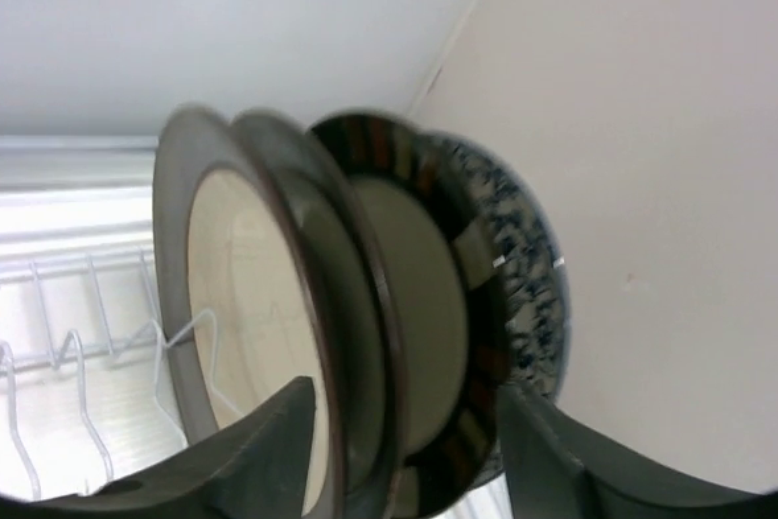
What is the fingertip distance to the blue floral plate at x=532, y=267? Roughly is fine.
0.14 m.
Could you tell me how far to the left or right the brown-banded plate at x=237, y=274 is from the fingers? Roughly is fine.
My estimate is 0.08 m left.
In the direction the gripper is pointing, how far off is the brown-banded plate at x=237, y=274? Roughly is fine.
0.09 m in the pointing direction.
